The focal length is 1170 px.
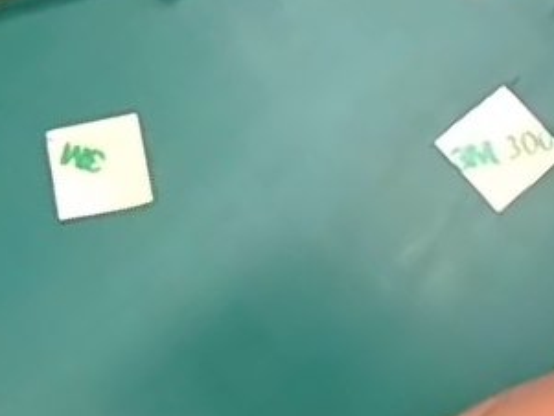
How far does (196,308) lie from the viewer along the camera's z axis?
7.28 inches

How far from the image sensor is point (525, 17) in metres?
0.196

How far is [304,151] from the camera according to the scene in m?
0.191

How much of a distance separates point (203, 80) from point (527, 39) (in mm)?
54

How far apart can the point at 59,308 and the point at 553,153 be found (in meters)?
0.082

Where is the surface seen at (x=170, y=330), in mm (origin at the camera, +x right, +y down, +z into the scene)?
(-17, 19, 184)

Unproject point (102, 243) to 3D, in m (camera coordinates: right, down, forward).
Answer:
(-0.028, 0.006, 0.186)

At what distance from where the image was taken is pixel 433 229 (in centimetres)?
18.8

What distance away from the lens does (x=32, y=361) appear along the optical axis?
0.182 metres

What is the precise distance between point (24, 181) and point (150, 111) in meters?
0.023

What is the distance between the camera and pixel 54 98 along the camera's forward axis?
192 millimetres

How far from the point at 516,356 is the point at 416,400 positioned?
0.017 metres

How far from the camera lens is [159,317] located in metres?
0.184

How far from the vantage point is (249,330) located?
0.185 metres

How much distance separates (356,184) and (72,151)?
0.046 meters

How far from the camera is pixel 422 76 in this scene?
19.3cm

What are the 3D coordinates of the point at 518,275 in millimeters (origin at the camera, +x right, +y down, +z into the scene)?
(37, 10, 186)
